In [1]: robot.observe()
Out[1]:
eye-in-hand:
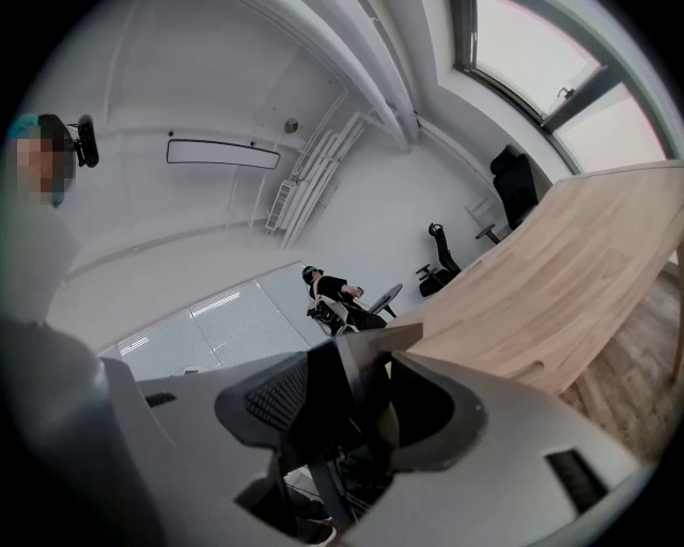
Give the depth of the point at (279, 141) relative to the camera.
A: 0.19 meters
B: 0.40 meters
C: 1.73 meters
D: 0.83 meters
C
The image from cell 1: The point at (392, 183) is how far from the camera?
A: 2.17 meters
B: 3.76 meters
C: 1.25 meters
A
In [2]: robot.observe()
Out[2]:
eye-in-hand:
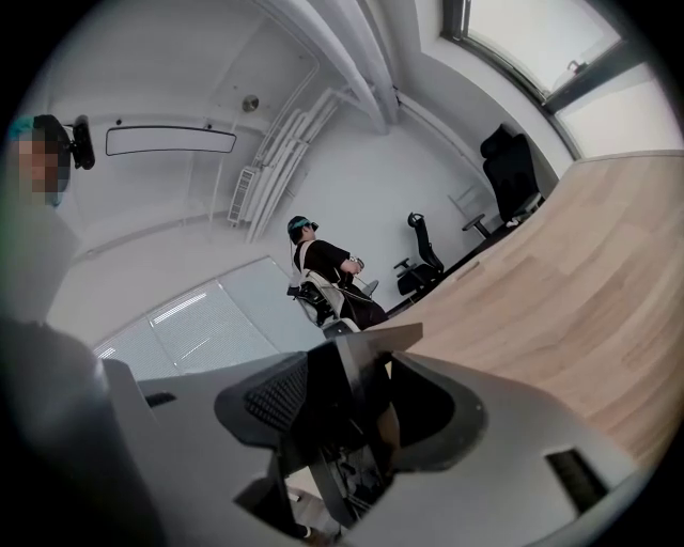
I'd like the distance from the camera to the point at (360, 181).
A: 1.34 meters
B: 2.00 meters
B
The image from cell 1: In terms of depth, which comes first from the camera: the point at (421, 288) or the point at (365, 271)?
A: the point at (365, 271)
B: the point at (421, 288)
B
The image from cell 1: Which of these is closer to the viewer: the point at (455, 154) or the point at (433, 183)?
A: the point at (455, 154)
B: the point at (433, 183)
A
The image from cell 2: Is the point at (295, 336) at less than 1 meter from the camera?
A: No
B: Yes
A
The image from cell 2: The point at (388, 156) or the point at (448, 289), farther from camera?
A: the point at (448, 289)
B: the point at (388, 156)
B
